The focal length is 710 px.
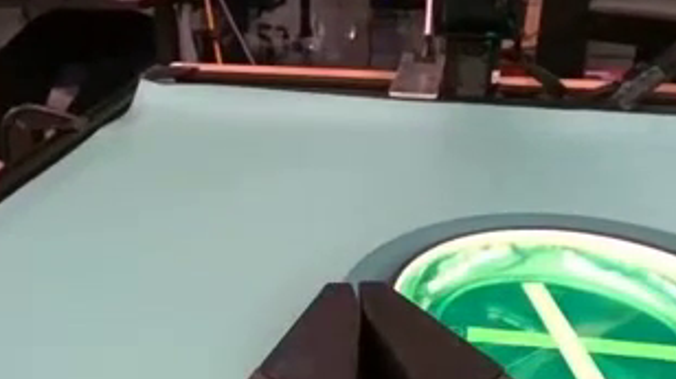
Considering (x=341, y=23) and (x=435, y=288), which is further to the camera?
(x=341, y=23)

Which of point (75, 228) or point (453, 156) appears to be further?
point (453, 156)

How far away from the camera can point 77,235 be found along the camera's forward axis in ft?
1.655

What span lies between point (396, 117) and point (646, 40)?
1.656ft

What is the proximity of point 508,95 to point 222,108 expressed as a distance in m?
0.310

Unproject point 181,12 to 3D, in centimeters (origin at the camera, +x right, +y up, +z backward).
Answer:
(-54.6, 61.4, -241.8)

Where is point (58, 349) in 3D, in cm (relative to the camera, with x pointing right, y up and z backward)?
(-15.8, -9.0, -38.8)

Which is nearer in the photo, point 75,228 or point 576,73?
point 75,228

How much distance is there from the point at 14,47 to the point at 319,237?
243.1 centimetres

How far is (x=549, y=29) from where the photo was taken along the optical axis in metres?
1.101

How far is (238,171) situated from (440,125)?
0.216m

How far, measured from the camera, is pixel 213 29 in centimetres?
258.2

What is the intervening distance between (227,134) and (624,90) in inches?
15.69

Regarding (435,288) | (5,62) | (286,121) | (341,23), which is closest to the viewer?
(435,288)

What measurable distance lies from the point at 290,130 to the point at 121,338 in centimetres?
34.6

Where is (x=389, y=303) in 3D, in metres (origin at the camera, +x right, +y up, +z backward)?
(0.007, -0.016, -0.098)

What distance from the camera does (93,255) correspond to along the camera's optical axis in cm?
48.2

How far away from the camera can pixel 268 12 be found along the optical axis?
3.660 metres

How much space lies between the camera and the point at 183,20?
2.447 metres

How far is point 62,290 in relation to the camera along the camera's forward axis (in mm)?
441

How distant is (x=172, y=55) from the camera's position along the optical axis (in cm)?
239.3

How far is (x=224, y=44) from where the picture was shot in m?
2.704

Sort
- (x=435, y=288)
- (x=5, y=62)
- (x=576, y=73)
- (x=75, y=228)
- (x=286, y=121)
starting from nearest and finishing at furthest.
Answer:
(x=435, y=288), (x=75, y=228), (x=286, y=121), (x=576, y=73), (x=5, y=62)
